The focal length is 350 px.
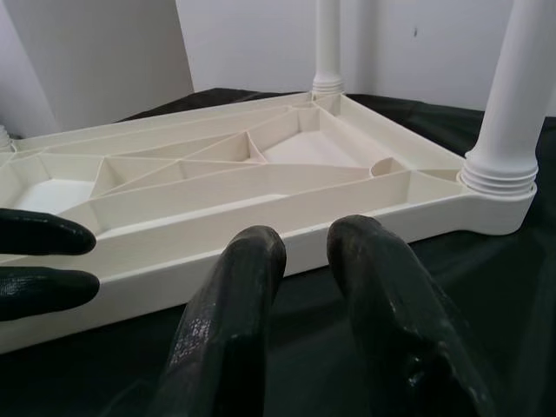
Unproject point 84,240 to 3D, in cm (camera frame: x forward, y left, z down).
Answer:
(18.6, 10.2, 1.8)

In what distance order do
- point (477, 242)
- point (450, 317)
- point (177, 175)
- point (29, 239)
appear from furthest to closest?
point (177, 175)
point (477, 242)
point (29, 239)
point (450, 317)

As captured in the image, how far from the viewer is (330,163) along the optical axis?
1.252 ft

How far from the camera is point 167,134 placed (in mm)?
419

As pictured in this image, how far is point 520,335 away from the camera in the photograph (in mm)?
188

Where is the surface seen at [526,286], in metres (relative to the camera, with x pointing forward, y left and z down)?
(0.219, -0.158, 0.051)

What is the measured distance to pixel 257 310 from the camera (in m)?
0.062

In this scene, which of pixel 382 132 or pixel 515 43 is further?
pixel 382 132

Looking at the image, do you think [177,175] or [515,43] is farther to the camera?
[177,175]

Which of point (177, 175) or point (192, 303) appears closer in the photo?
point (192, 303)

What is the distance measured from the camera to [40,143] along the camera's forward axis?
424 mm

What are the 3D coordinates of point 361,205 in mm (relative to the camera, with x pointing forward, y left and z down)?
(278, -68, 0)

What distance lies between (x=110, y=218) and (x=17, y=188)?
162 millimetres

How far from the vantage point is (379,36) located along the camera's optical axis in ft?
1.895

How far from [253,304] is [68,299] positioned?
150mm

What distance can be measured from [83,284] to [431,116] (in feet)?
1.636

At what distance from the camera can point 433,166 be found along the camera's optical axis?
0.305 meters

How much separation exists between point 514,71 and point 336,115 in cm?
29.7

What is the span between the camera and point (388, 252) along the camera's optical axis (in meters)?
0.074

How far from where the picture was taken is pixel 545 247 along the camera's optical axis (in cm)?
25.2

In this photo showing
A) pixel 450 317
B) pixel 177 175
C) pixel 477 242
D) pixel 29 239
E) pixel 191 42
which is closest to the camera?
pixel 450 317

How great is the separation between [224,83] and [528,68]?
2.331ft

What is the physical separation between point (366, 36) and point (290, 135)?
0.264 metres
